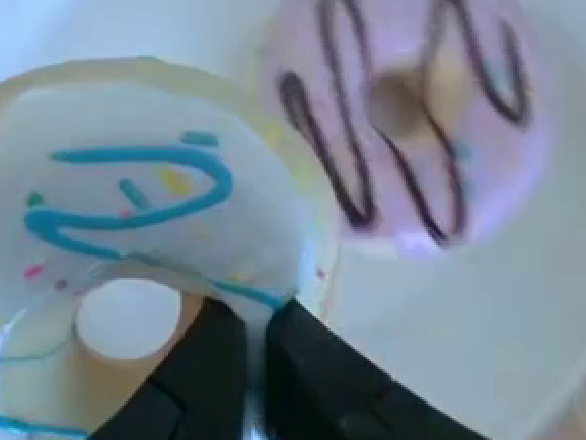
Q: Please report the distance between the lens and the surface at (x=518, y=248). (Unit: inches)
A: It's 7.7 inches away.
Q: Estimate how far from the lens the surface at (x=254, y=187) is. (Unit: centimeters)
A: Maybe 10.5 centimeters.
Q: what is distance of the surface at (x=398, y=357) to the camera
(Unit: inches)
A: I'd say 7.8 inches.
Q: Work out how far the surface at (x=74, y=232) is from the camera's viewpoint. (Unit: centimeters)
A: Maybe 9.7 centimeters.
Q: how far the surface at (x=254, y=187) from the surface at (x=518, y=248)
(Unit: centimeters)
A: ~11.5 centimeters
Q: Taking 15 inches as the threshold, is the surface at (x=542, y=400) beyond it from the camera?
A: No.
